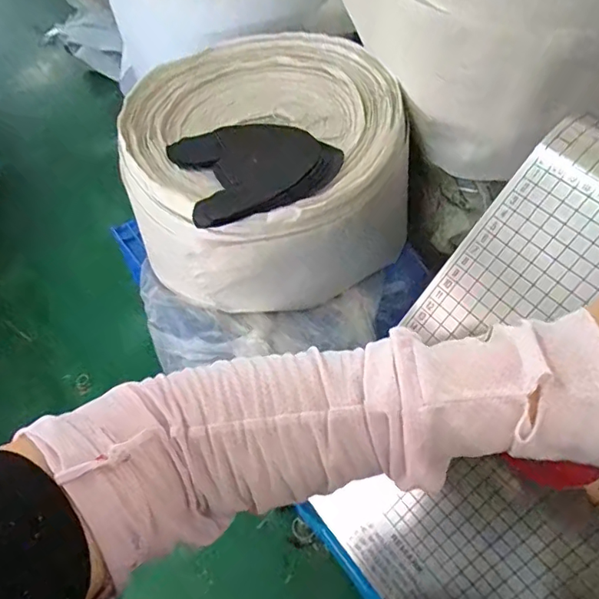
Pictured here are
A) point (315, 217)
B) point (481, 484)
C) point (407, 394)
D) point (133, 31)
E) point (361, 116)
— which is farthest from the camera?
point (133, 31)

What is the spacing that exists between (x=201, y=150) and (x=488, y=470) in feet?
1.89

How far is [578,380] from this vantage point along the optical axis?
9.34 inches

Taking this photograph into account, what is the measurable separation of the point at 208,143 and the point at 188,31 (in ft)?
1.60

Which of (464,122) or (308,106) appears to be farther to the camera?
(308,106)

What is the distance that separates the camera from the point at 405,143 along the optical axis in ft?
2.30

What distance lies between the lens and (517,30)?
1.814 ft

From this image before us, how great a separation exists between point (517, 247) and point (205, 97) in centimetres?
59.9

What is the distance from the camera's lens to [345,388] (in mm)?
264

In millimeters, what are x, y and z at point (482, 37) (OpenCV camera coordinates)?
(214, -307, 589)

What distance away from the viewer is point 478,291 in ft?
1.14

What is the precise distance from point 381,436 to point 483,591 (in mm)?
176

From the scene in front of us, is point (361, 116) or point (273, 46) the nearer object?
point (361, 116)

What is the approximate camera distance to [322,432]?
26.2cm

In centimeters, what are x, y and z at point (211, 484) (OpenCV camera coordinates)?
(-4.9, 10.3, 28.1)

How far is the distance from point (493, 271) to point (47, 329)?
1.76m

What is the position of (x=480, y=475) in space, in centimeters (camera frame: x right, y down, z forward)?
(12.3, 12.0, 34.2)

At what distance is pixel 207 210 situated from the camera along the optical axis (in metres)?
0.62

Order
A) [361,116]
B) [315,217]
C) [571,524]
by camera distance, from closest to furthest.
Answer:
[571,524] < [315,217] < [361,116]

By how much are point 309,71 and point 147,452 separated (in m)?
0.68

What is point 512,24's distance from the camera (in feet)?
1.81

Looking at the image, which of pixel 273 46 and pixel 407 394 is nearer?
pixel 407 394

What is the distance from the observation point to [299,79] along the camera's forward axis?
0.78 meters
